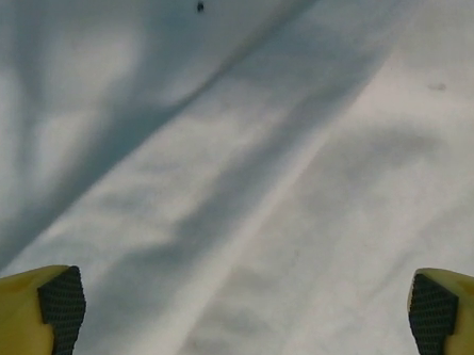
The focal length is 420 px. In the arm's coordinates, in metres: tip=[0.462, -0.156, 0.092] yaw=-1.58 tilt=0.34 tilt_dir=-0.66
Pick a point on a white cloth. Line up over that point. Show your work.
White cloth: pixel (160, 131)
Going straight down, the gripper lands at: (204, 181)
Gap right in the image ≈ -0.017 m
Gap up in the image ≈ 0.022 m
Image right, in the arm's axes = (cos(yaw), sin(yaw)) = (cos(-1.58), sin(-1.58)) = (-0.009, -1.000)
Image up, in the arm's axes = (-sin(yaw), cos(yaw)) = (1.000, -0.009)
Move = gap right × image right + gap up × image up = -0.017 × (-0.009, -1.000) + 0.022 × (1.000, -0.009) = (0.022, 0.017) m
New position = tip + move = (0.462, -0.156) + (0.022, 0.017) = (0.484, -0.139) m
Length of the move = √(0.022² + 0.017²) = 0.028 m
Lined up to begin with (within 0.02 m)? 0.028 ≥ 0.02, so no
